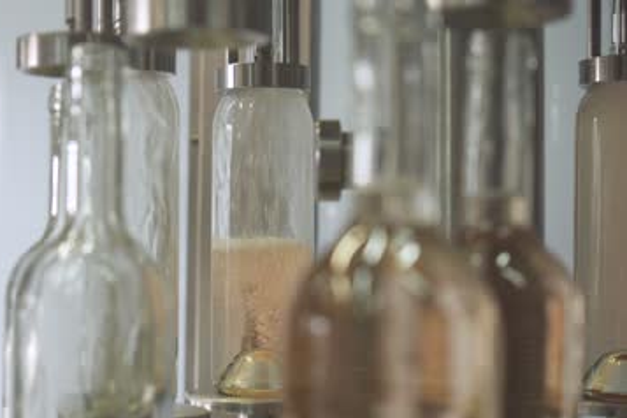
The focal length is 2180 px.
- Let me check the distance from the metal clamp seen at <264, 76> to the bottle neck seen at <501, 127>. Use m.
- Somewhere around 0.528m.
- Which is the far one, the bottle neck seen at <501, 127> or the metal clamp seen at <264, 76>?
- The metal clamp is farther.
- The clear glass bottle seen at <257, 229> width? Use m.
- Roughly 0.068m.
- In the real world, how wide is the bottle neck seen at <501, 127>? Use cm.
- My estimate is 2.8cm.
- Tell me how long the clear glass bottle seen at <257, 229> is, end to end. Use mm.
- About 209mm.
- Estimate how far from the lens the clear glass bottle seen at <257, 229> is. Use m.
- Its depth is about 1.486m.
